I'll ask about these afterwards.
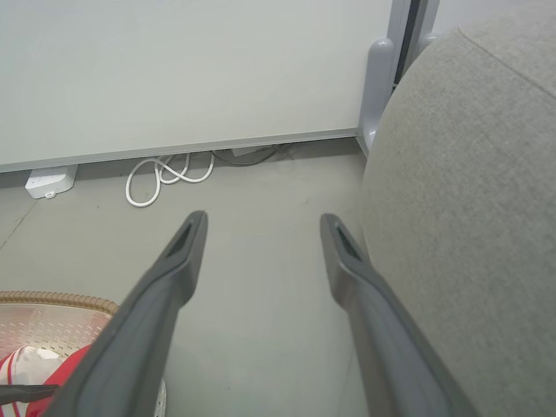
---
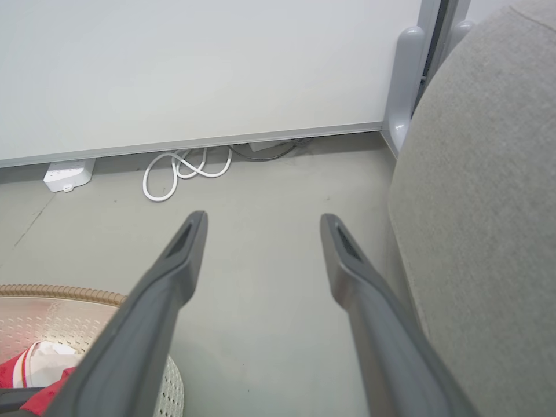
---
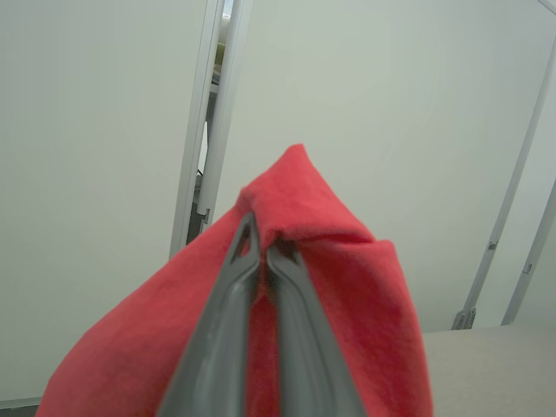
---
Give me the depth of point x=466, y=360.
46.7 cm.
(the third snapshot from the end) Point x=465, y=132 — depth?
16.5 cm.
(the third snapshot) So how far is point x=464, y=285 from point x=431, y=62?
86.4 cm.
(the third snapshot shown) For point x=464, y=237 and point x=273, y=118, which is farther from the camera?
Point x=464, y=237.
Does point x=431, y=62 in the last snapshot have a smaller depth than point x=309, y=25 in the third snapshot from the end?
No.
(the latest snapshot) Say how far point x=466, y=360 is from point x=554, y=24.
114.6 cm.
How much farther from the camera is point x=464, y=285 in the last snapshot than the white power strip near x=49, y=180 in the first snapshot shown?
53.6 cm.
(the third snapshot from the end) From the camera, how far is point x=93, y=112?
50.6 cm.
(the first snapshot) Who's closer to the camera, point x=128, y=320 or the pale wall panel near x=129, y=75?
Point x=128, y=320.
